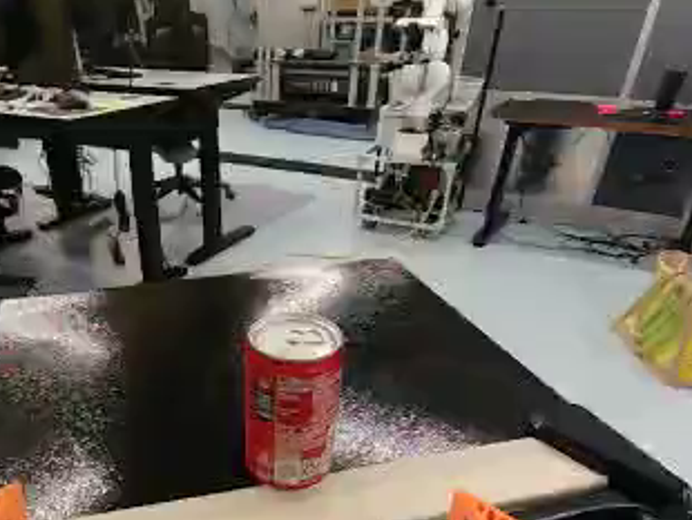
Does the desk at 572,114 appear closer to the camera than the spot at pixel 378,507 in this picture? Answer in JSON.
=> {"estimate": false}
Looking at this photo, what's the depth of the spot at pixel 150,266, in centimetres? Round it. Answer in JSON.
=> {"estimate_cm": 232}
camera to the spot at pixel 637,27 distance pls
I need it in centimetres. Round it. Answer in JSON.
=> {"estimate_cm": 323}
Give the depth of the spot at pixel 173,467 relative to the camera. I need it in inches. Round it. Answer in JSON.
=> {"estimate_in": 13}
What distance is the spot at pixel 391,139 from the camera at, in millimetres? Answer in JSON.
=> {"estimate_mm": 3249}
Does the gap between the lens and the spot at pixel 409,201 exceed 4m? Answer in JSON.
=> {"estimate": false}
